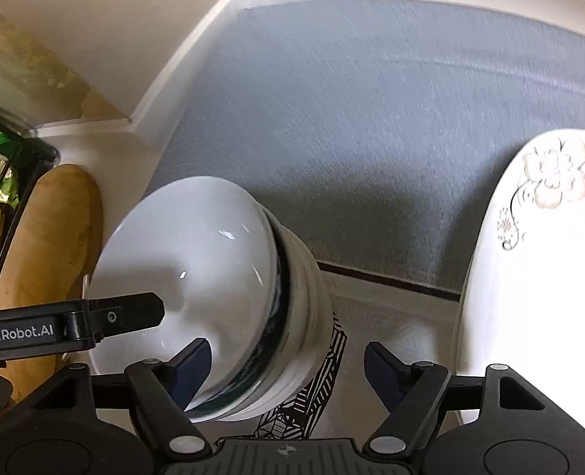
(1) How far is the spot at pixel [71, 185] away from the spot at pixel [351, 427]? Measure in centimetres. Use a full sentence.
Solution: The Euclidean distance from the spot at pixel [71, 185] to the spot at pixel [351, 427] measures 41.8 centimeters.
(2) Between the spot at pixel [149, 316] and the spot at pixel [297, 227], how far is it? Measure in centimetres. Use a full sentence.
Solution: The estimated distance from the spot at pixel [149, 316] to the spot at pixel [297, 227] is 11.5 centimeters.
(3) which is deeper the spot at pixel [351, 427] or the spot at pixel [372, 135]
Use a full sentence.
Solution: In terms of distance to the camera, between the spot at pixel [351, 427] and the spot at pixel [372, 135] the larger belongs to the spot at pixel [372, 135].
